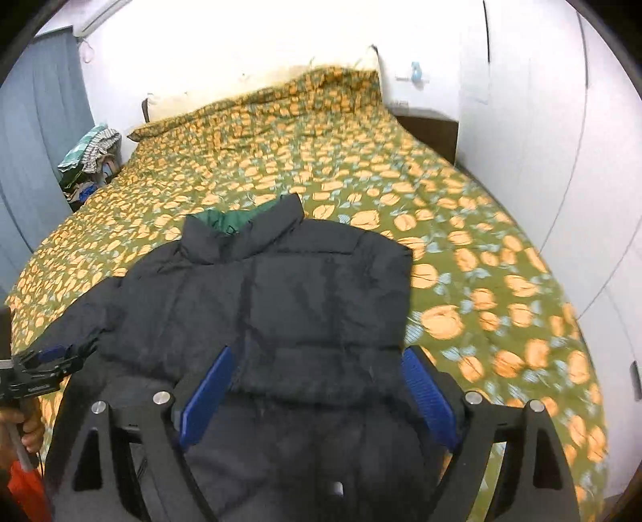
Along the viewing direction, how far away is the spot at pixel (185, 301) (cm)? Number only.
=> 28.0
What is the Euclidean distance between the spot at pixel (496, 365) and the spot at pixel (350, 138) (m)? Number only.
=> 0.813
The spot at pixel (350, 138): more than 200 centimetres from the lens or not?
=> no
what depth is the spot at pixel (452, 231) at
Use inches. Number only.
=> 13.6
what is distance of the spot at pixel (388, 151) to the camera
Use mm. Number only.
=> 630
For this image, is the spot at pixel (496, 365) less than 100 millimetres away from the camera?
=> no
